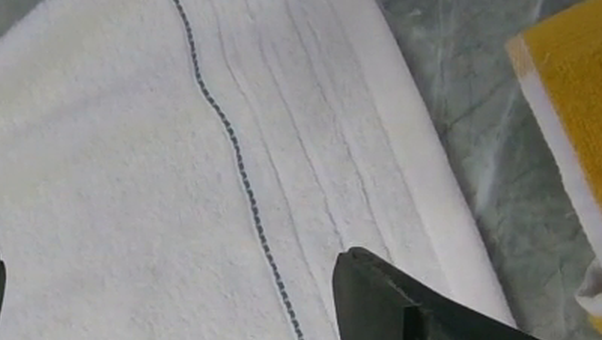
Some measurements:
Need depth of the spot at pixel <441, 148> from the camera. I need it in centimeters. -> 23.0 cm
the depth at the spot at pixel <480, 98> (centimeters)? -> 22.7 cm
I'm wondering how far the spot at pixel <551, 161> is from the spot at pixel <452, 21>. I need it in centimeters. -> 5.6 cm
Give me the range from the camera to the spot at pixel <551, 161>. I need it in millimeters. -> 218 mm
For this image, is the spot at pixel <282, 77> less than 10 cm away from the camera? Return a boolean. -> false
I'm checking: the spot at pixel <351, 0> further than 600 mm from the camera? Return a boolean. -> false
